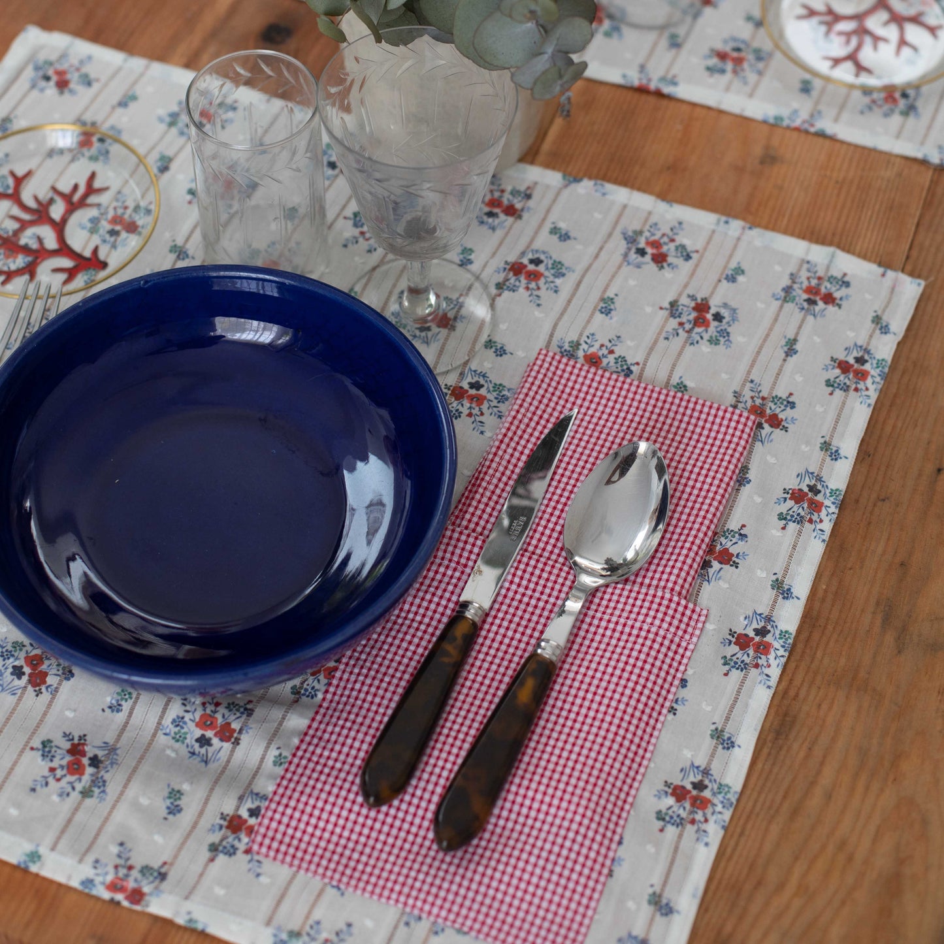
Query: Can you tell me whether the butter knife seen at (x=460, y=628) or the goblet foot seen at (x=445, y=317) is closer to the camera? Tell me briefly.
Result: Closer: the butter knife
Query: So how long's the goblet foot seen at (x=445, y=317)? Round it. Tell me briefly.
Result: Roughly 0.08 meters at its longest.
